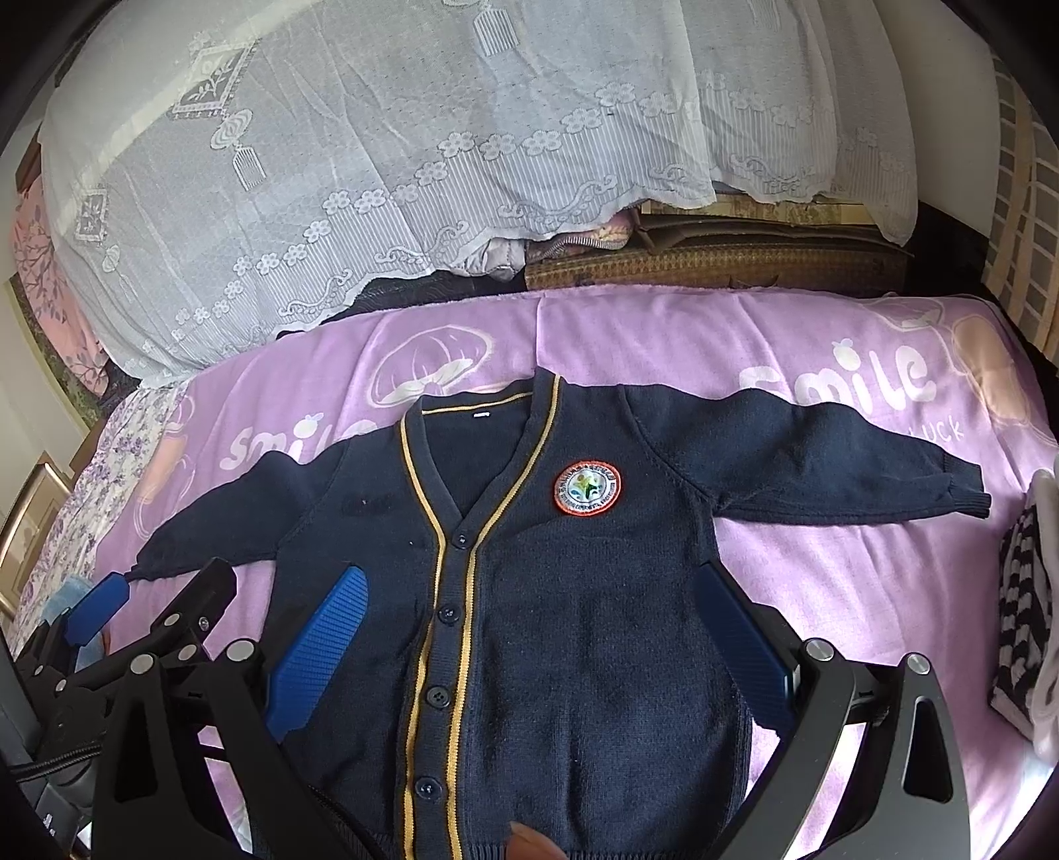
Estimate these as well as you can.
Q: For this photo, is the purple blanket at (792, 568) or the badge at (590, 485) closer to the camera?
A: purple blanket
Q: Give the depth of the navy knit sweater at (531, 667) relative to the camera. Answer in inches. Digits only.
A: 8.3
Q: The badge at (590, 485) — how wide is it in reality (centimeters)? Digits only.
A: 4.9
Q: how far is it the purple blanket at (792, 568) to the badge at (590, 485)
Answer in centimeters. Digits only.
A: 16.1
